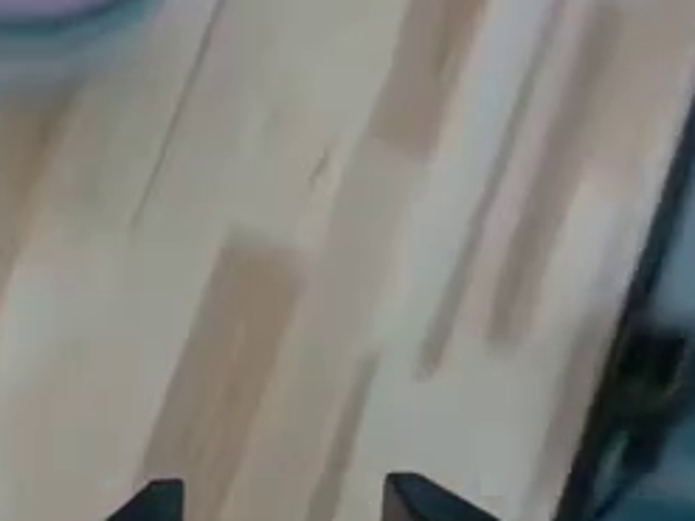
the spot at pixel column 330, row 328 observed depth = 0.464 meters
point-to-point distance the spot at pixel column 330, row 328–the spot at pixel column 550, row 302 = 0.133 meters
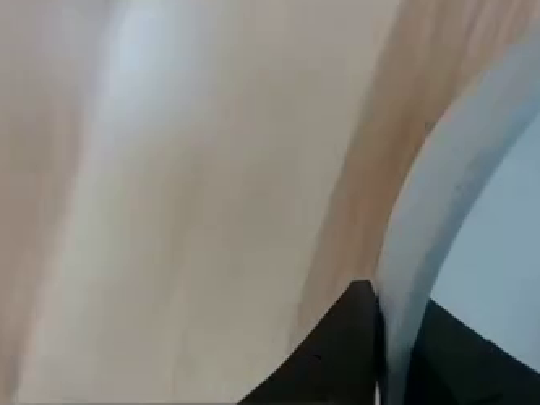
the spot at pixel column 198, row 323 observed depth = 0.196 meters
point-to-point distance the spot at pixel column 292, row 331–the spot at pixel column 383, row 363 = 0.118 meters
